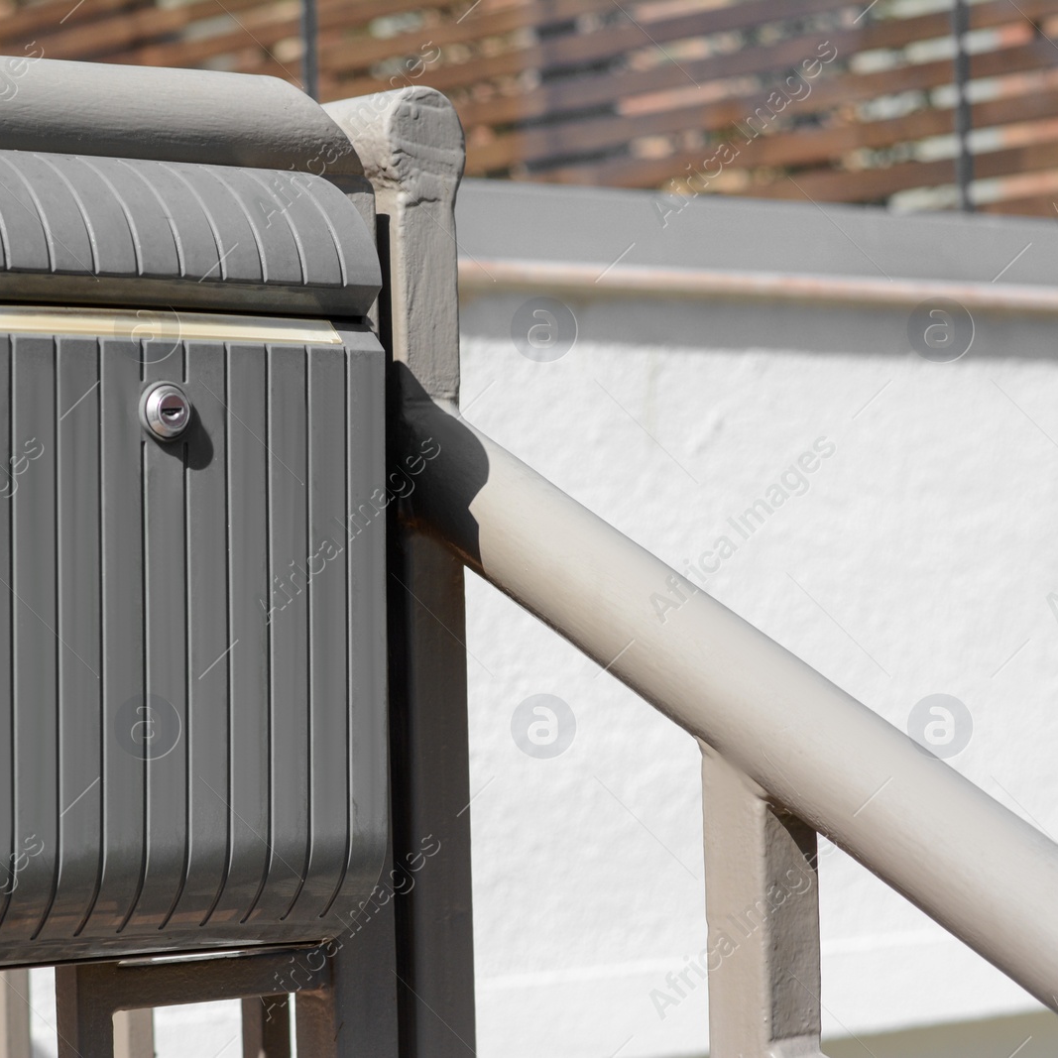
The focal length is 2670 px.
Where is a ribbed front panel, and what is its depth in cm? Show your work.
Position in the image: (160, 643)
Edges: (155, 947), (160, 343)
Size in the image = √((160 − 155)² + (947 − 343)²) = 604 px
True size ≈ 27.3 cm
Depth = focal length × true size / size in the image = 2670 × 27.3 / 604 = 120.7 cm
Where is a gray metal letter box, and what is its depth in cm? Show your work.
Position in the image: (91, 560)
Edges: (91, 161), (91, 954)
Size in the image = 954 − 161 = 793 px
True size ≈ 35.8 cm
Depth = focal length × true size / size in the image = 2670 × 35.8 / 793 = 120.5 cm
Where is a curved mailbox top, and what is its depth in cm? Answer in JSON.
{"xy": [110, 230], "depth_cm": 121.6}
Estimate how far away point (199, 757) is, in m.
1.21
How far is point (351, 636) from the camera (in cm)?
125.3
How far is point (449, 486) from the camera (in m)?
1.33
